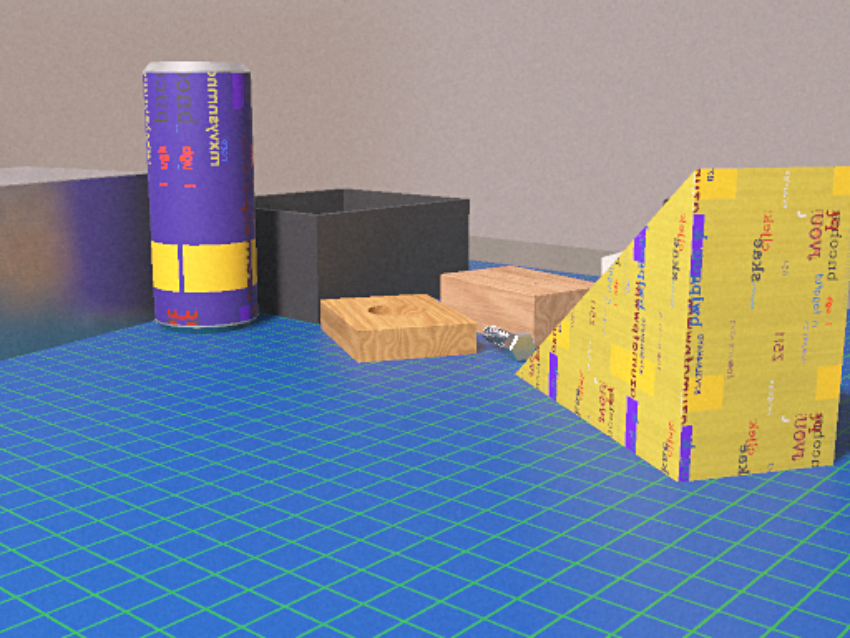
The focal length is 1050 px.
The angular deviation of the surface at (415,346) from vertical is 0°.
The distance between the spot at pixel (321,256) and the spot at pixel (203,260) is 63 mm.
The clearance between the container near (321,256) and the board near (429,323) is 11 mm.
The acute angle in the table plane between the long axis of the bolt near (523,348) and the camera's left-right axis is 67°.
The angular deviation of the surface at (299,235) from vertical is 0°.
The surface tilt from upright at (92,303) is 0°.
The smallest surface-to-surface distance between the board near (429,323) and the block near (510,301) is 7 mm.
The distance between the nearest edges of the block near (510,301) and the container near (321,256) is 44 mm.
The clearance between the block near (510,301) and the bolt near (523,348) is 9 mm.
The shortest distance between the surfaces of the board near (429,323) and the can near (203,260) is 35 mm.
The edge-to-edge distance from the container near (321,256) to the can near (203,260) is 13 mm.
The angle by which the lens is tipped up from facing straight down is 78°.
